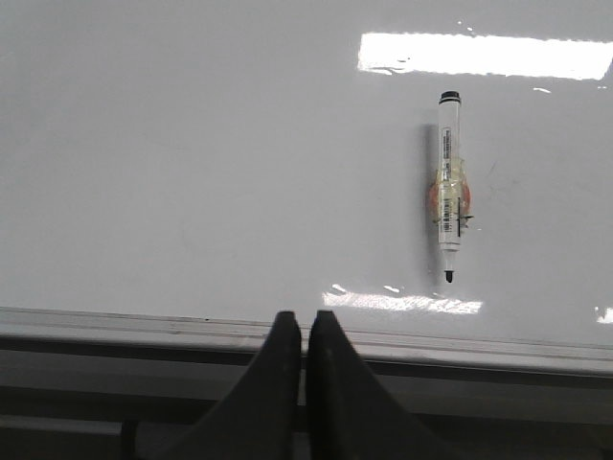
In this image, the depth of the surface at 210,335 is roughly 322 mm.
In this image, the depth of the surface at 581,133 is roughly 372 mm.
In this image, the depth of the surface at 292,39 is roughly 386 mm.
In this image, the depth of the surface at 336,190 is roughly 354 mm.
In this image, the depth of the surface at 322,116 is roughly 370 mm.
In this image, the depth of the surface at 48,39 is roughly 380 mm.
